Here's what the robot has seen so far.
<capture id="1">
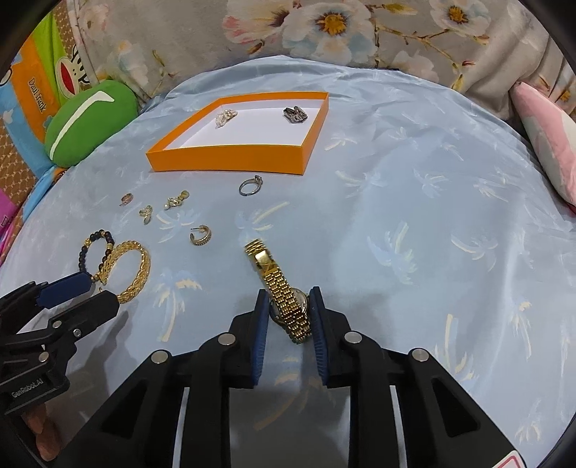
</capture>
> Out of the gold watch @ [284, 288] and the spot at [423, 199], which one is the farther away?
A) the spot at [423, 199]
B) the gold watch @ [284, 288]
A) the spot at [423, 199]
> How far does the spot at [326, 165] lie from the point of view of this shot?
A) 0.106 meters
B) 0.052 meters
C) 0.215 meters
C) 0.215 meters
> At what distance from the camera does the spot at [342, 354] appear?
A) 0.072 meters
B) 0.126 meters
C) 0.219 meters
A) 0.072 meters
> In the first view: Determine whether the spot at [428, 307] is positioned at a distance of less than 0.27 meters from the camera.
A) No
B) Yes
B) Yes
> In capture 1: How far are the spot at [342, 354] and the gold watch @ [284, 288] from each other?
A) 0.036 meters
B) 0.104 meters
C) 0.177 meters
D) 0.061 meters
D) 0.061 meters
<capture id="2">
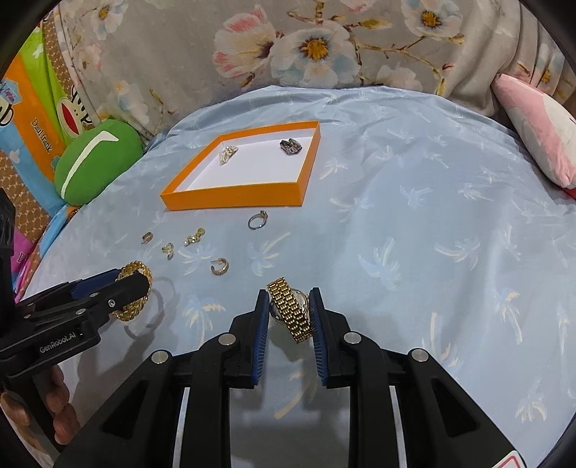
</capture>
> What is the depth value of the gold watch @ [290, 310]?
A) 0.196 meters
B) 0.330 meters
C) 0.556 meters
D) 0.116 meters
D) 0.116 meters
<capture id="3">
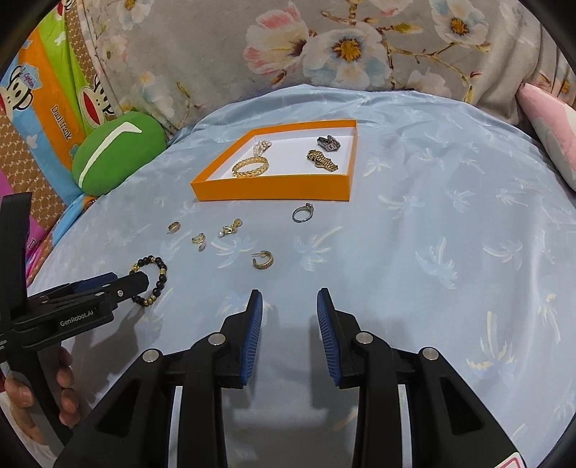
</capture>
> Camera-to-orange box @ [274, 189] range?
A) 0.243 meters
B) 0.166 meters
A) 0.243 meters
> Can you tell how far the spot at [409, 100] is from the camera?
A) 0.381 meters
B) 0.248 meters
A) 0.381 meters
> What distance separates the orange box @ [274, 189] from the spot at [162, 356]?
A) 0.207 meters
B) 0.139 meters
A) 0.207 meters
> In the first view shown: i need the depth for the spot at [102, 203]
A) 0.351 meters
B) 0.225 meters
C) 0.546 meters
B) 0.225 meters
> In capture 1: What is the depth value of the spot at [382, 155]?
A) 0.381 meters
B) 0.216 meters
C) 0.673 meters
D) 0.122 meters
B) 0.216 meters
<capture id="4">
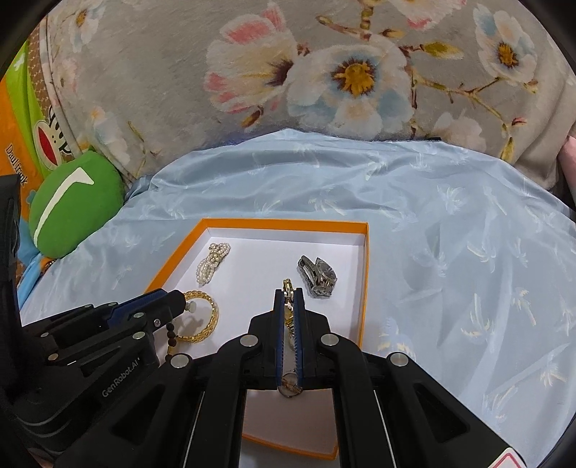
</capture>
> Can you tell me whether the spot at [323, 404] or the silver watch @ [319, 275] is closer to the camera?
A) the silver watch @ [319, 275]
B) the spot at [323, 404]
B) the spot at [323, 404]
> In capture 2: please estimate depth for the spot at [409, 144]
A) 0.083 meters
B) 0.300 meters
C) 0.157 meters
B) 0.300 meters
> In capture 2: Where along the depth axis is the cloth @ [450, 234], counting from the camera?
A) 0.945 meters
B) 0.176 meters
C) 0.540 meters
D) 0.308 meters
B) 0.176 meters
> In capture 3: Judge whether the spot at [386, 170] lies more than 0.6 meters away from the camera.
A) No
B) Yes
A) No
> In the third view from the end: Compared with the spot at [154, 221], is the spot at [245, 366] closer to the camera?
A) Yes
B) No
A) Yes
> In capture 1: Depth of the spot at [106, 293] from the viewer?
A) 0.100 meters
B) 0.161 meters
A) 0.100 meters
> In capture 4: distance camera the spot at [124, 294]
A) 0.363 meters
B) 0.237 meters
B) 0.237 meters
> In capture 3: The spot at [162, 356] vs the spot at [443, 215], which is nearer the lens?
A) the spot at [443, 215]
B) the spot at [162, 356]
B) the spot at [162, 356]
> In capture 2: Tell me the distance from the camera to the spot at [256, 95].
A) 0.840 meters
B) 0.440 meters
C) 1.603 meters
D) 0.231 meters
B) 0.440 meters
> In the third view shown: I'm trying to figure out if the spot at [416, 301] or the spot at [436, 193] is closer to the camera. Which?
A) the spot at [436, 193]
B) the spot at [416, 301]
B) the spot at [416, 301]
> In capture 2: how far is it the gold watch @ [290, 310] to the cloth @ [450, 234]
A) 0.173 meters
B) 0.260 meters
A) 0.173 meters
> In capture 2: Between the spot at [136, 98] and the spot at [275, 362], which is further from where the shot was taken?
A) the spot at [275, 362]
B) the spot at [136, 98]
B) the spot at [136, 98]
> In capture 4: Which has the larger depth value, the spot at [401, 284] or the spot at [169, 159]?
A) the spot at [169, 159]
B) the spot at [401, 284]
A) the spot at [169, 159]
